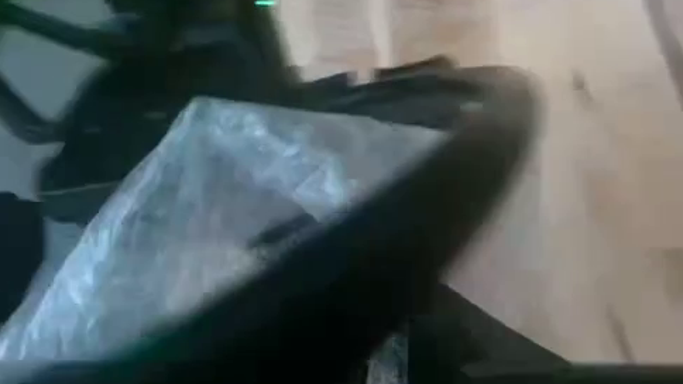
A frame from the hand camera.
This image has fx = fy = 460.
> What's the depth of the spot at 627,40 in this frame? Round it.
I'd estimate 30 centimeters.
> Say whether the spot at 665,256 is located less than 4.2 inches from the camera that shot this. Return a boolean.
false
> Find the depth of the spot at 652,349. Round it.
That's 26 centimeters.
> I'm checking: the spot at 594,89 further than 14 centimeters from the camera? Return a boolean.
true
